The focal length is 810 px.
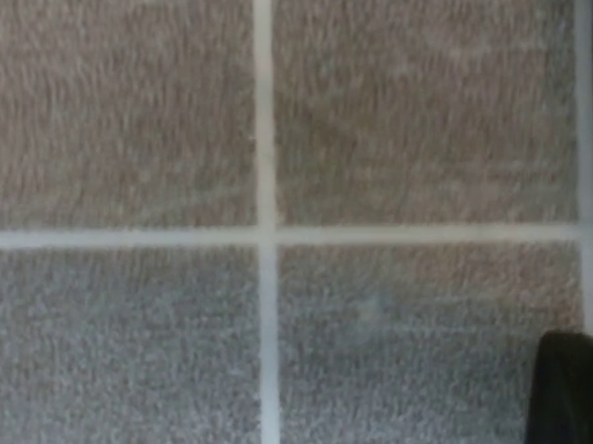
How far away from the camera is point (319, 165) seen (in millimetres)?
131

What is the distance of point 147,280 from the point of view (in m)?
0.13

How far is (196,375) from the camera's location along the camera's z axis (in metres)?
0.13

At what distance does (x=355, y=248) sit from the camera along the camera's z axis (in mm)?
131

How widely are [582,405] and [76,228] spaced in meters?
0.08

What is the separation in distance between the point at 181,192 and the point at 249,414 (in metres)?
0.04

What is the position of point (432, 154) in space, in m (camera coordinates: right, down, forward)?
(0.022, -0.011, 0.132)

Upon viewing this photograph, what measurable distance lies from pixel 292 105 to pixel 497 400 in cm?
5.7

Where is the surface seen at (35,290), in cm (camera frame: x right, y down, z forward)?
(-4.1, 1.1, 12.7)

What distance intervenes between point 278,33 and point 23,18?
4.1 cm

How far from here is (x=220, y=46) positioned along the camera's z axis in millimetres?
130

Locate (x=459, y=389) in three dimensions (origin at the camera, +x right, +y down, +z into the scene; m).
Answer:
(0.026, 0.027, 0.131)

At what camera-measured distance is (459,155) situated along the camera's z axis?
5.20 inches

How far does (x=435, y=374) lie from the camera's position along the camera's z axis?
131mm

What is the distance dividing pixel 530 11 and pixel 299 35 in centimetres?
3.8

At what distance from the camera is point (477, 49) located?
5.22 inches

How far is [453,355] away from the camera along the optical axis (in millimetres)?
131

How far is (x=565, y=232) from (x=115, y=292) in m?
0.07
